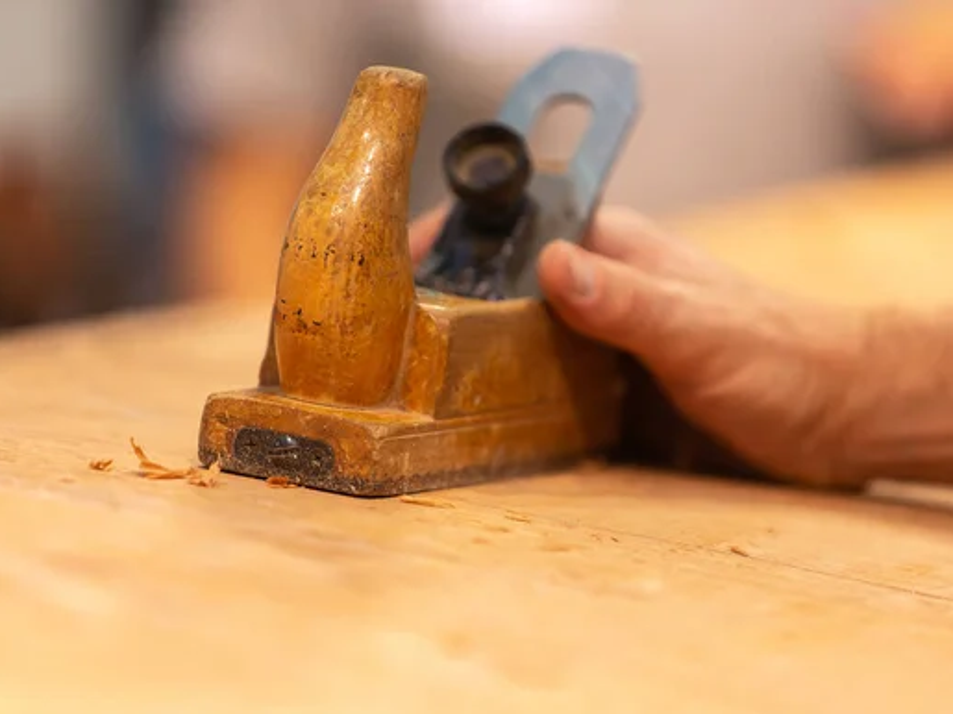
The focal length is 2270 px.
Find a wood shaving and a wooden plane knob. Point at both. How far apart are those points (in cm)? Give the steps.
Wood shaving: at (174, 472), depth ~ 69.2 cm
Wooden plane knob: at (354, 252), depth ~ 70.0 cm
Offset in the image plane ~ 8.7 cm
Depth offset = 70.0 - 69.2 = 0.8 cm
Straight-line distance = sqrt(offset in the image plane**2 + depth offset**2) = sqrt(8.7**2 + 0.8**2) = 8.7 cm
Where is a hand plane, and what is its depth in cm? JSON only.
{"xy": [441, 319], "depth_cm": 73.2}
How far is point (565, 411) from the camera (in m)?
0.809
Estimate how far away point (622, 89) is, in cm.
84.3
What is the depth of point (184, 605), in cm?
56.5
